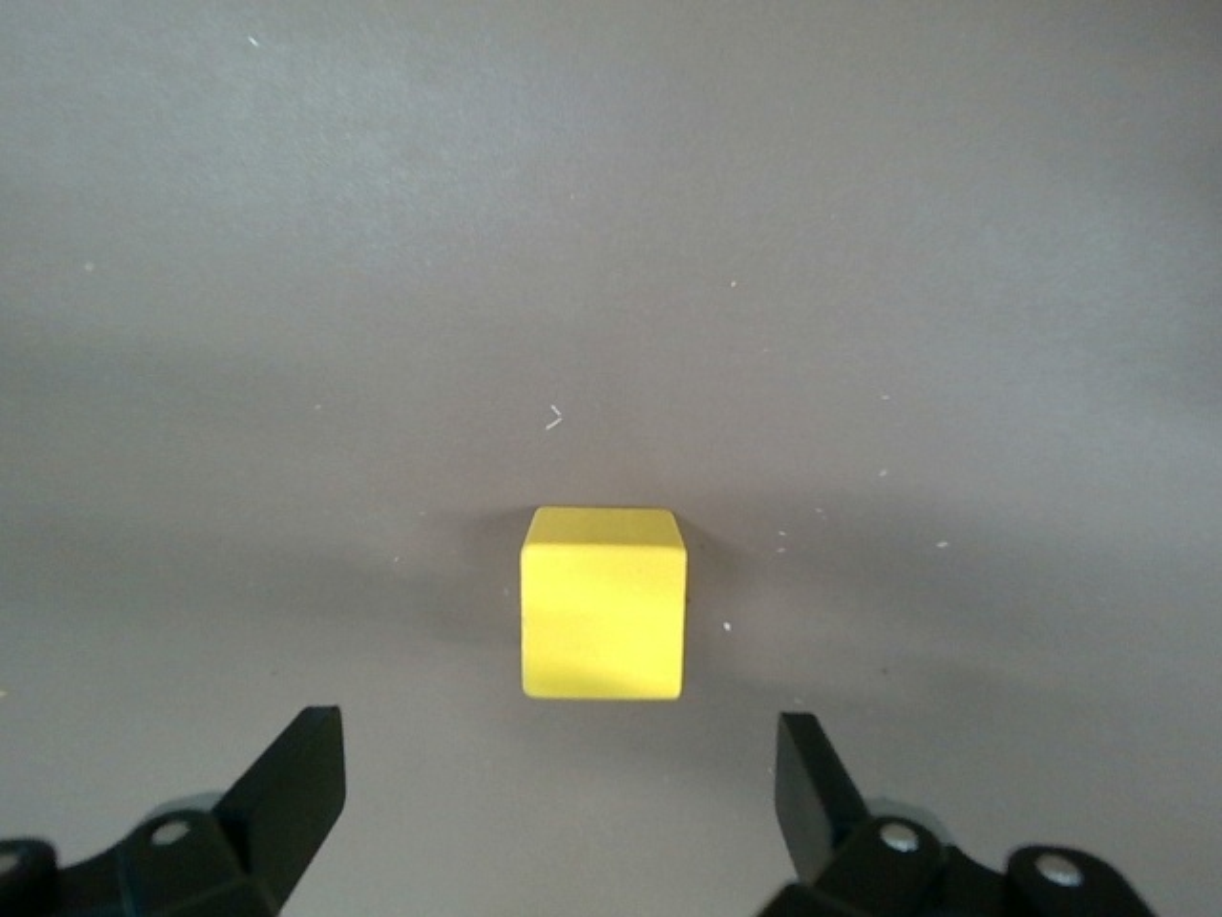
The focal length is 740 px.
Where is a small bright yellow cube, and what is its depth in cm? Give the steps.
Position in the image: (604, 572)
Opposite edges: (522, 602), (684, 602)
Size in the image = 684 - 522 = 162 px
Actual size: about 4.8 cm
Depth = focal length * actual size / size in the image = 740 * 4.8 / 162 = 21.9 cm
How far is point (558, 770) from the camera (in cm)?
28.8
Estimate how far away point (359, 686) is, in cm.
28.3
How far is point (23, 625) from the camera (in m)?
0.28
